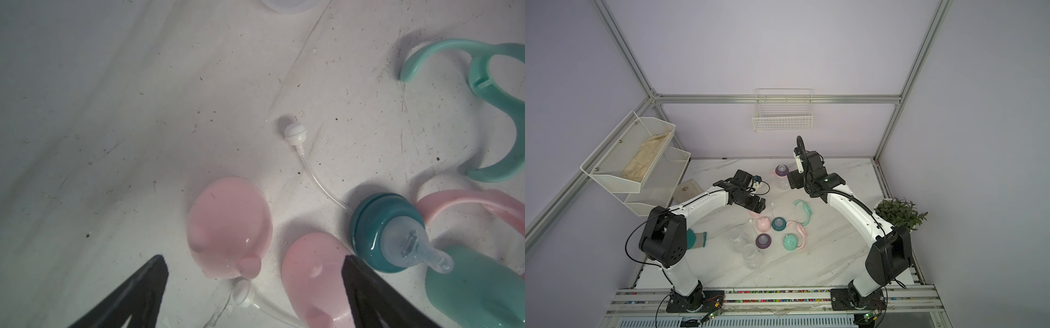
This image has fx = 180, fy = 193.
Relative to the gripper, the pink eared cap at (227, 227) is on the left.
The range from the camera to the pink eared cap at (227, 227) is 0.119m.
